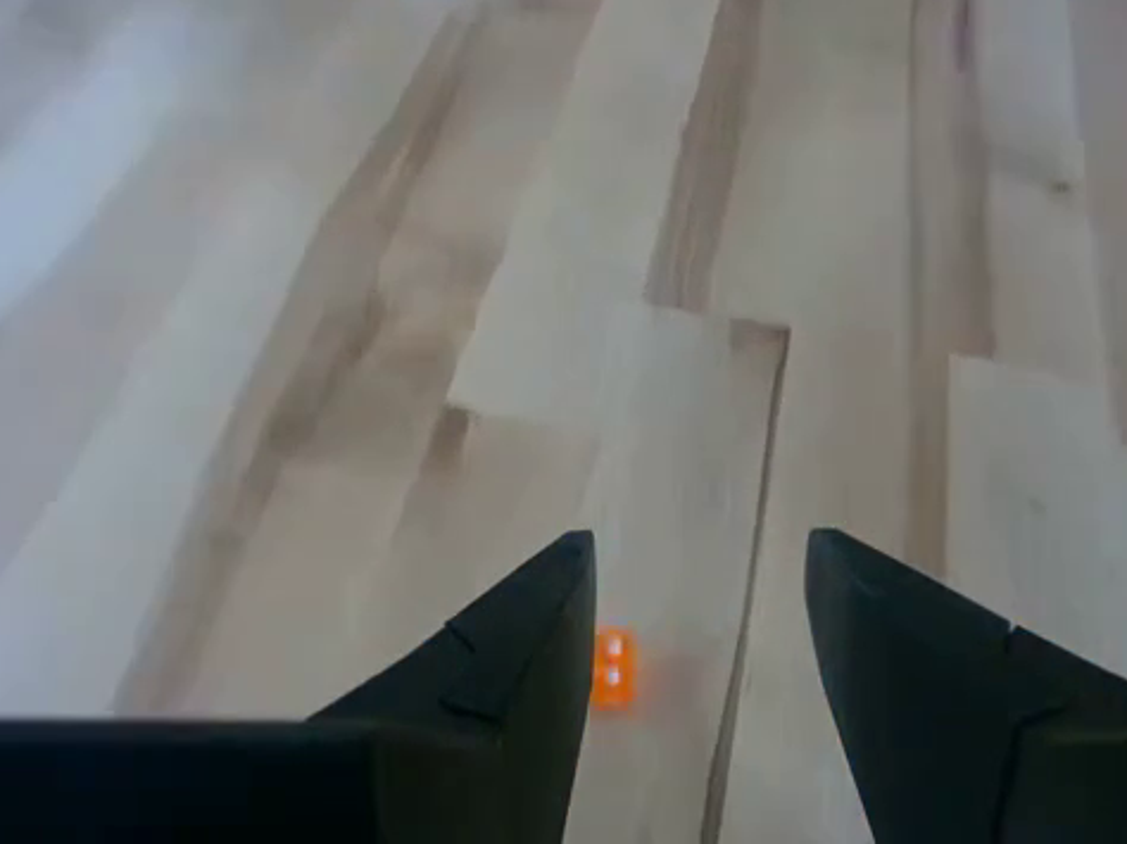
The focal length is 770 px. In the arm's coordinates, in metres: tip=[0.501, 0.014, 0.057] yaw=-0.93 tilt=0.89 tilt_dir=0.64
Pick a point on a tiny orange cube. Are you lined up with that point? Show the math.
Tiny orange cube: pixel (614, 666)
Spot straight below the gripper: (682, 672)
Offset right in the image ≈ -0.015 m
Offset up in the image ≈ 0.001 m
Image right, in the arm's axes = (cos(yaw), sin(yaw)) = (cos(-0.93), sin(-0.93)) = (0.598, -0.802)
Image up, in the arm's axes = (-sin(yaw), cos(yaw)) = (0.802, 0.598)
Move = offset right × image right + offset up × image up = -0.015 × (0.598, -0.802) + 0.001 × (0.802, 0.598) = (-0.008, 0.013) m
Target = tip + move = (0.501, 0.014) + (-0.008, 0.013) = (0.493, 0.027) m
Distance to move = √((-0.008)² + 0.013²) = 0.015 m
Lined up (within 0.02 m)? 0.015 < 0.02, so yes
